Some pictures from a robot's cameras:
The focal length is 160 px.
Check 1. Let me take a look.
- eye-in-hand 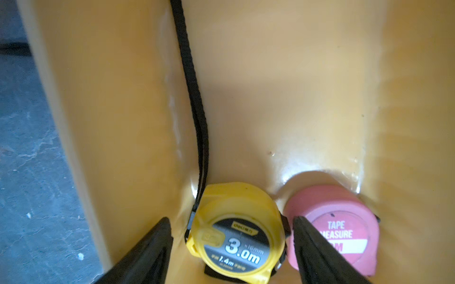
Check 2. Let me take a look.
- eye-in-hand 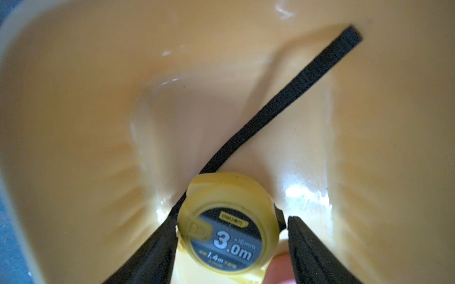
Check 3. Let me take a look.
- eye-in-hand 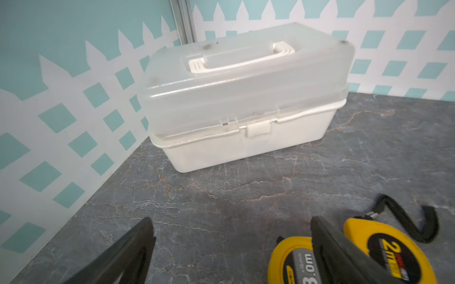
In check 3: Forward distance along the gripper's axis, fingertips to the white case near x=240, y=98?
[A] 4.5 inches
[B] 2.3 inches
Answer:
[A] 4.5 inches
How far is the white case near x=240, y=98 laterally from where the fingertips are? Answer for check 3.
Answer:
right 0.5 inches
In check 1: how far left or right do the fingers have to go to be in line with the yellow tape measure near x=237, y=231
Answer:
right 0.2 inches
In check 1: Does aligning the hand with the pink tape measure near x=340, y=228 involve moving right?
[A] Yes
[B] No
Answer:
[A] Yes
